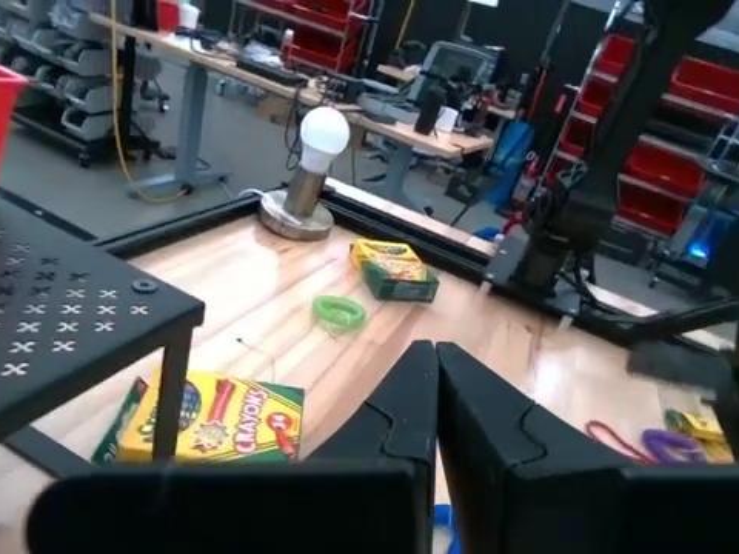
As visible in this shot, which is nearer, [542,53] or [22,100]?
[22,100]

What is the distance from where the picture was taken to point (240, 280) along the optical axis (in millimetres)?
502

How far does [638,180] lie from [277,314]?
410.7cm

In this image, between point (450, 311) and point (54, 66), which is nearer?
point (450, 311)

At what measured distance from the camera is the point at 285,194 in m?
0.67

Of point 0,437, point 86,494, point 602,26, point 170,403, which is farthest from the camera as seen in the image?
point 602,26

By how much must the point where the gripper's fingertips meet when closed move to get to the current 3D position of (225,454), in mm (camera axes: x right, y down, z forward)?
(-95, 79, 172)

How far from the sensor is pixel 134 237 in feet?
1.61

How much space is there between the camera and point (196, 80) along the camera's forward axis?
8.408 ft

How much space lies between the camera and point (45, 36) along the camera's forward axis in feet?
8.34

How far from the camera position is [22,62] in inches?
105.32

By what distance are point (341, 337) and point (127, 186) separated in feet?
8.23

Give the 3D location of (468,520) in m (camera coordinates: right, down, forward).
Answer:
(0.015, 0.038, 0.075)

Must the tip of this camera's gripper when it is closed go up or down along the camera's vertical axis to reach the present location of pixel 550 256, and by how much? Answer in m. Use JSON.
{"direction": "up", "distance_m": 0.046}

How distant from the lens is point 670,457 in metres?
0.42

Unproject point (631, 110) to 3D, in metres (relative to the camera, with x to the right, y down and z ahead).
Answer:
(0.277, -0.176, 0.514)

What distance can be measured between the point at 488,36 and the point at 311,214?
4.17 metres

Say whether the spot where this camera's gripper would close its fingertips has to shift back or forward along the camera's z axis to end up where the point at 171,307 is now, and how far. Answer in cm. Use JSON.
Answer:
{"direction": "forward", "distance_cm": 9.4}

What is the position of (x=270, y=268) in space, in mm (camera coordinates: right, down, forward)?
(-106, -9, 540)

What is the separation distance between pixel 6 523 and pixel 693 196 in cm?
443.7

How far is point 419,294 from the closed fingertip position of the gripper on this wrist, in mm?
451

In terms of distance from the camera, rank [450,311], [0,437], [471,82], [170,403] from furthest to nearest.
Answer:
[471,82]
[450,311]
[170,403]
[0,437]

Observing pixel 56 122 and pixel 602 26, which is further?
pixel 602 26

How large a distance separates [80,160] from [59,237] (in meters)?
2.92

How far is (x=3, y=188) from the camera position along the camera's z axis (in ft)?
7.33

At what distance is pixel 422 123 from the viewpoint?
1.91 metres

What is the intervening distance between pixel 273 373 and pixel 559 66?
4.18 metres
